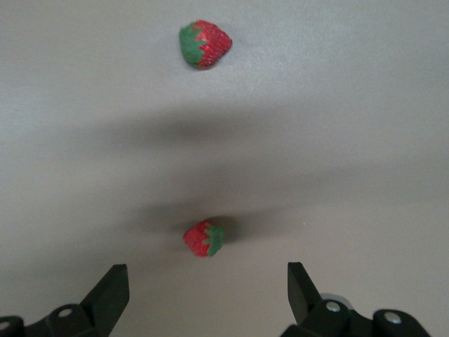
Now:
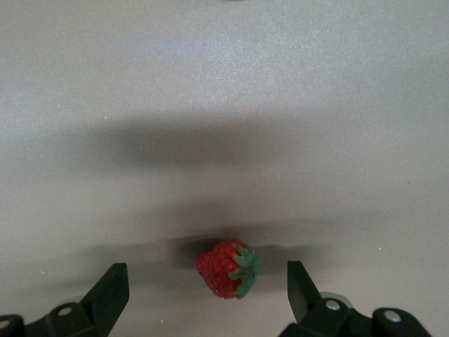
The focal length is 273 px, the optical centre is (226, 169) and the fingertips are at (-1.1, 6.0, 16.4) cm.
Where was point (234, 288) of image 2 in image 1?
[205, 249]
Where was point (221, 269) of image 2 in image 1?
[197, 239]
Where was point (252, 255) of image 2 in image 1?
[217, 230]
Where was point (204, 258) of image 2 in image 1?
[188, 233]
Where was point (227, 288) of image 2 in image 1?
[201, 250]
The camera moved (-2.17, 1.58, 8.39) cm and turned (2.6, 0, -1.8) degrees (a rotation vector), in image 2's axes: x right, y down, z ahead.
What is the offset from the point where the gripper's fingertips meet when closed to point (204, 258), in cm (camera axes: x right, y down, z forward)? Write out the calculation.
Match in image 1: (188, 233)
Lens distortion: small, but the parallax is too slight for a reliable depth
Estimated depth ≈ 15.7 cm
Right of the camera = (x - centre x) * depth / focal length = (204 - 226) * 15.7 / 273 = -1.3 cm
Down from the camera = (y - centre y) * depth / focal length = (258 - 169) * 15.7 / 273 = 5.1 cm
Offset = (right, down, depth) - fingertips = (-1.3, 5.1, 15.7) - (-1.1, 6.0, 16.4) = (-0.2, -0.9, -0.7) cm
Between the fingers? yes
